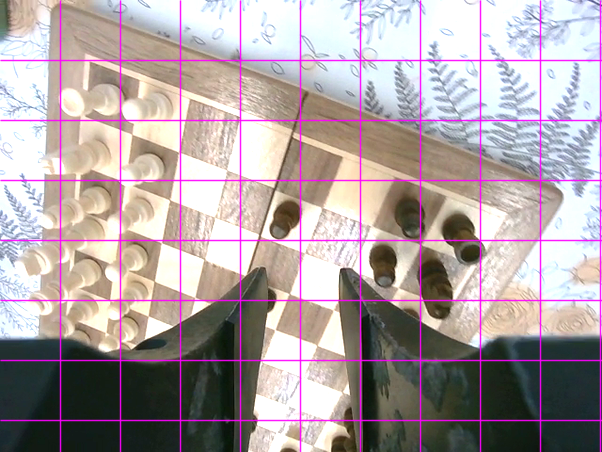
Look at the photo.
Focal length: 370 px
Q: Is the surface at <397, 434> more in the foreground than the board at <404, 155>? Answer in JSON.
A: {"result": true}
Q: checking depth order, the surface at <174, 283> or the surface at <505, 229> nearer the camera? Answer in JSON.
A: {"result": "surface at <505, 229>"}
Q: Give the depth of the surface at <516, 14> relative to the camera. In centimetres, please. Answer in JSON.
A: {"result_cm": 18.1}
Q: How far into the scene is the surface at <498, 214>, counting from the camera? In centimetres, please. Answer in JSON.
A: {"result_cm": 19.4}
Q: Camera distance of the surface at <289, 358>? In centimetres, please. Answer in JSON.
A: {"result_cm": 25.2}
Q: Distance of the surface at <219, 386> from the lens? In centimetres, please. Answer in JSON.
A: {"result_cm": 7.4}
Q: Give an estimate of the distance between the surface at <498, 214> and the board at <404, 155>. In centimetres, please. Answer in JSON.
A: {"result_cm": 6.0}
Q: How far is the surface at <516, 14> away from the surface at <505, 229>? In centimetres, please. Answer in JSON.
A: {"result_cm": 10.8}
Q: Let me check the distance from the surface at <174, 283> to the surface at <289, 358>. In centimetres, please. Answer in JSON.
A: {"result_cm": 9.2}
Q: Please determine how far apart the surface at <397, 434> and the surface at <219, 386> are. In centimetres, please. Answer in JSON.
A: {"result_cm": 3.6}
